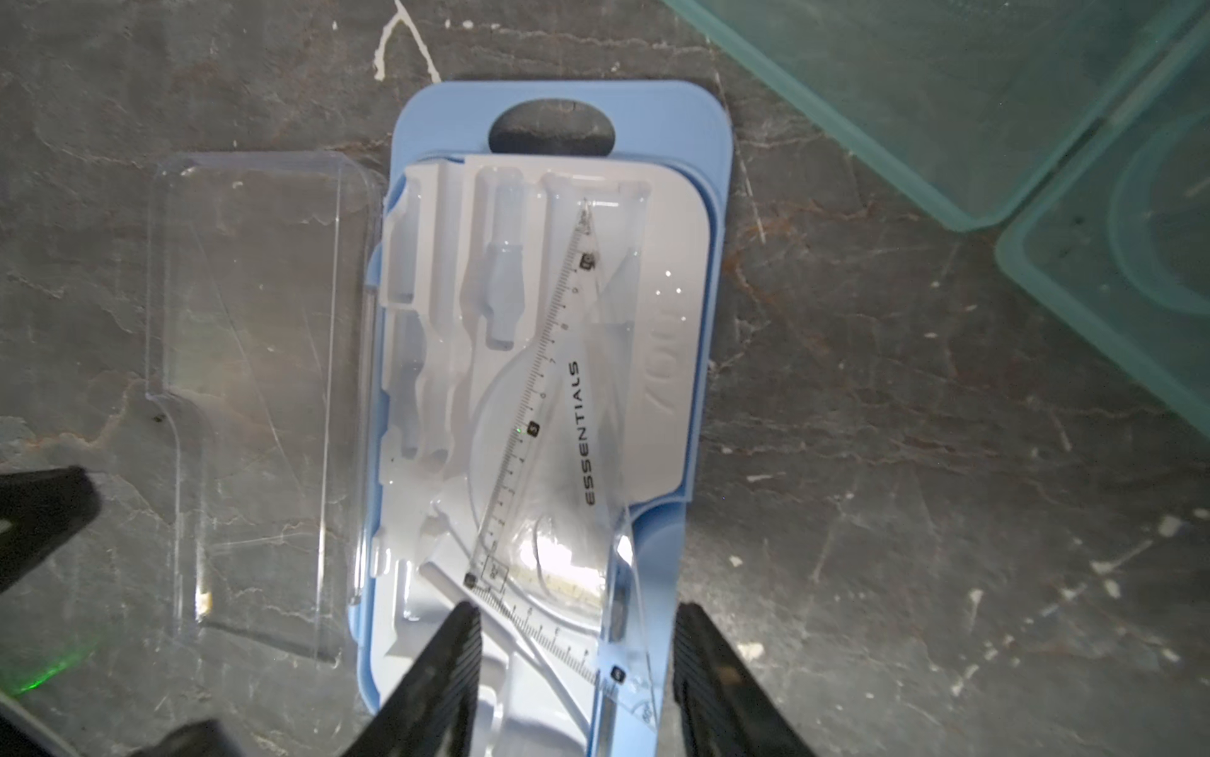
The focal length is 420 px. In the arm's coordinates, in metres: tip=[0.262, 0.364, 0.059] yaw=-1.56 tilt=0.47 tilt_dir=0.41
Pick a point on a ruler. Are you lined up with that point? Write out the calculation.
Ruler: at (586, 642)
Going straight down, the gripper lands at: (604, 562)
Error right in the image ≈ -0.006 m
Error up in the image ≈ -0.024 m
Image right, in the arm's axes = (cos(yaw), sin(yaw)) = (cos(-1.56), sin(-1.56)) = (0.011, -1.000)
Image up, in the arm's axes = (-sin(yaw), cos(yaw)) = (1.000, 0.011)
Move = error right × image right + error up × image up = -0.006 × (0.011, -1.000) + (-0.024) × (1.000, 0.011) = (-0.024, 0.006) m
Goal = tip + move = (0.262, 0.364) + (-0.024, 0.006) = (0.238, 0.370) m
Distance to move = √((-0.024)² + 0.006²) = 0.025 m
Lined up (within 0.02 m)? 0.025 ≥ 0.02, so no
